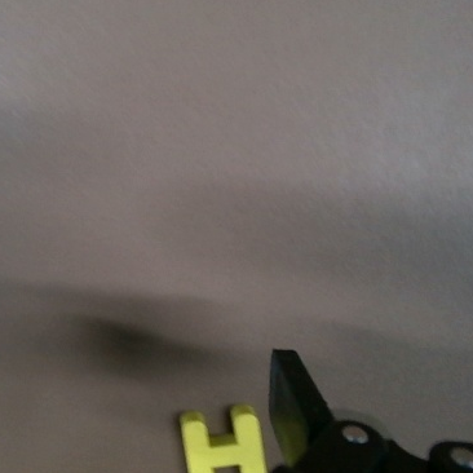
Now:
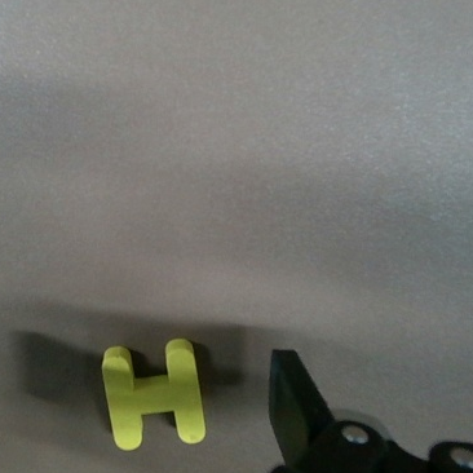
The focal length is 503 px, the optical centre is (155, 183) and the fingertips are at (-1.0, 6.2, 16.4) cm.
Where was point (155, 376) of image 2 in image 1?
[224, 434]
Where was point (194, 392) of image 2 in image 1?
[257, 447]
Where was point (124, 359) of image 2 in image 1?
[200, 423]
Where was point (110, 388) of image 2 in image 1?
[189, 447]
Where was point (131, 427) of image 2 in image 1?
out of view
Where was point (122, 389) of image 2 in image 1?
[198, 446]
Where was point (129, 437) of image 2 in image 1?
out of view
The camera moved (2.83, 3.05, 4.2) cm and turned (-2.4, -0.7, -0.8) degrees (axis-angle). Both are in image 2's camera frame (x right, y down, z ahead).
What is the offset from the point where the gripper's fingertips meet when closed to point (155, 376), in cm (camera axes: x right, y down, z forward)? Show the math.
Match in image 1: (224, 434)
Lens distortion: small
Without the rotation = (224, 434) rotated by (2.4, 0.7, 0.8) degrees = (226, 410)
Shift in x = 226 - 155 = 71 px
Pixels from centre = 226 - 155 = 71 px
Depth = (focal length × move right - pixels from centre × move ahead) / shift = (503 × 2.83 - 71 × 4.2) / 71 = (1423.49 - 298.2) / 71 = 1125.29 / 71 = 15.8 cm
Right of the camera = (x - centre x) × depth / focal length = (155 - 155) × 15.8 / 503 = 0.0 cm
Down from the camera = (y - centre y) × depth / focal length = (376 - 183) × 15.8 / 503 = 6.1 cm
Offset = (right, down, depth) - fingertips = (0.0, 6.1, 15.8) - (-1.0, 6.2, 16.4) = (1.0, -0.1, -0.6) cm
Between the fingers? yes
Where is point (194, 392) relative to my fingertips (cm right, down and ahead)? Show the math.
Match in image 1: (257, 447)
Lens distortion: small
Without the rotation = (257, 447) rotated by (2.4, 0.7, 0.8) degrees = (258, 423)
Shift in x = 258 - 194 = 64 px
Pixels from centre = 258 - 155 = 103 px
Depth = (focal length × move right - pixels from centre × move ahead) / shift = (503 × 2.83 - 103 × 4.2) / 64 = (1423.49 - 432.6) / 64 = 990.89 / 64 = 15.5 cm
Right of the camera = (x - centre x) × depth / focal length = (194 - 155) × 15.5 / 503 = 1.2 cm
Down from the camera = (y - centre y) × depth / focal length = (392 - 183) × 15.5 / 503 = 6.4 cm
Offset = (right, down, depth) - fingertips = (1.2, 6.4, 15.5) - (-1.0, 6.2, 16.4) = (2.2, 0.2, -0.9) cm
Between the fingers? maybe
